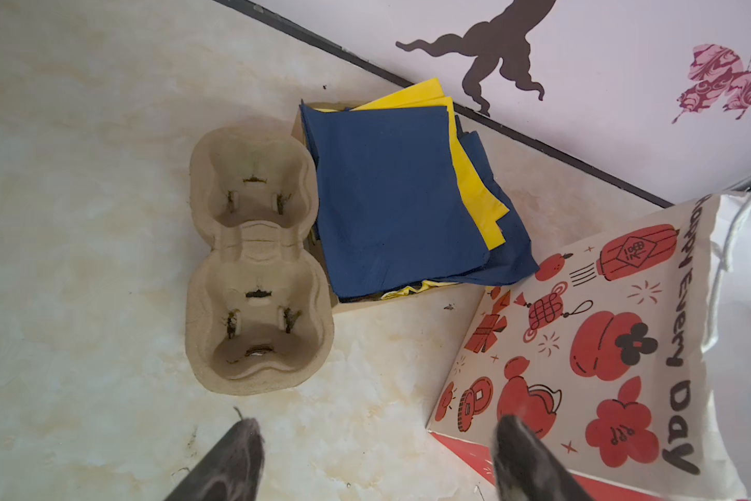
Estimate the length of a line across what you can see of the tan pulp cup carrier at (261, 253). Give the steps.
Real span ~ 21.2 cm
Edge pixels: (258, 393), (264, 133)
Span in pixels = sqrt((264 - 258)**2 + (393 - 133)**2) = 260 px
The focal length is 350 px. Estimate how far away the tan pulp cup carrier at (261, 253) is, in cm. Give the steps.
Distance = focal length * real span / span in pixels = 350 * 21.2 / 260 = 28.5 cm
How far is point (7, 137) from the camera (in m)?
0.308
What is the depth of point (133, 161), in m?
0.342
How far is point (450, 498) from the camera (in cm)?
35.8
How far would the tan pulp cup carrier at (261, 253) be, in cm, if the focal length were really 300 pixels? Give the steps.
Distance = focal length * real span / span in pixels = 300 * 21.2 / 260 = 24.5 cm
